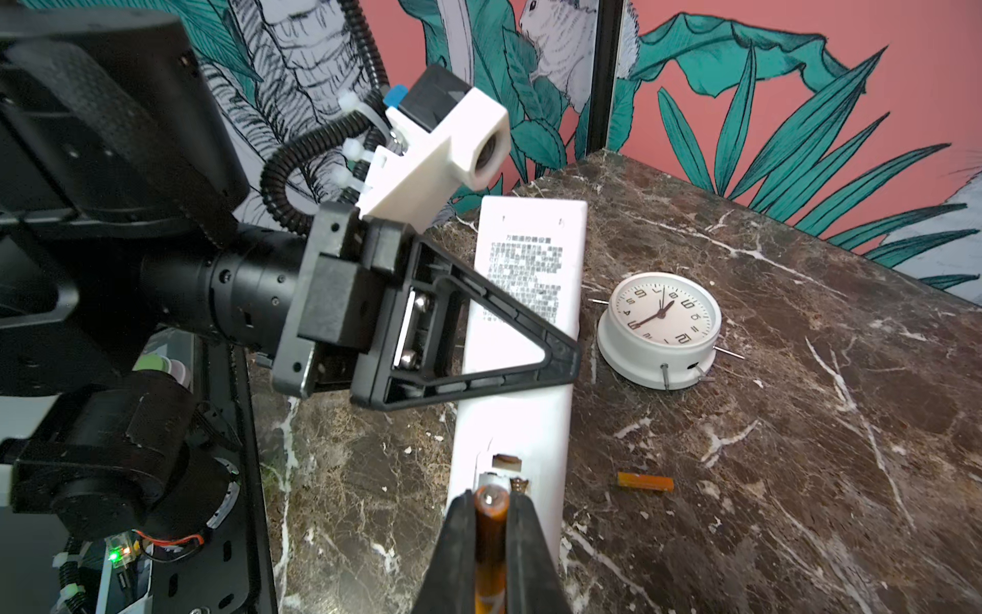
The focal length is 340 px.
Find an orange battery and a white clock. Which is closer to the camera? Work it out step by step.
Orange battery: pixel (492, 495), depth ≈ 8.8 cm
White clock: pixel (660, 321), depth ≈ 34.3 cm
Depths: 8.8 < 34.3
Closer to the camera: orange battery
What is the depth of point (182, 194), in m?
0.122
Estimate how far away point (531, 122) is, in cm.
64.5
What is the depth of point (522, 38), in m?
0.552
